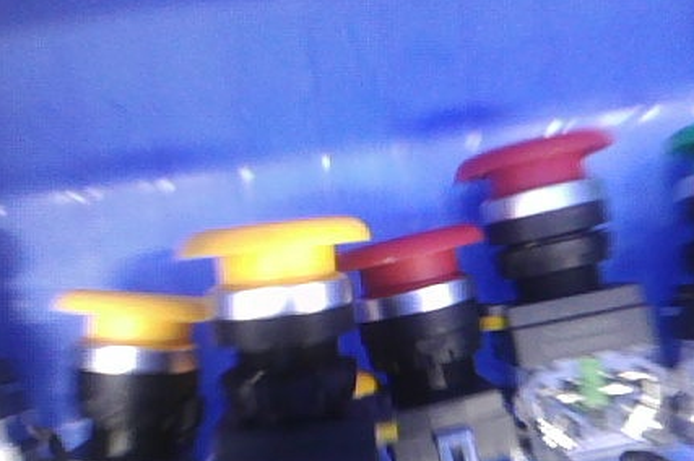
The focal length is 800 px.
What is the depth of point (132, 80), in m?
0.200
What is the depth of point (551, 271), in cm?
17.6
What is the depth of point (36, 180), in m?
0.199
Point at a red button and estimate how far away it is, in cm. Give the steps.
Location: (538, 163)
Endpoints: (459, 181), (602, 149)
Apparent span = sqrt((602 - 459)**2 + (181 - 149)**2) = 147 px
True span ~ 3.0 cm
Depth = focal length * true span / apparent span = 800 * 3.0 / 147 = 16.3 cm
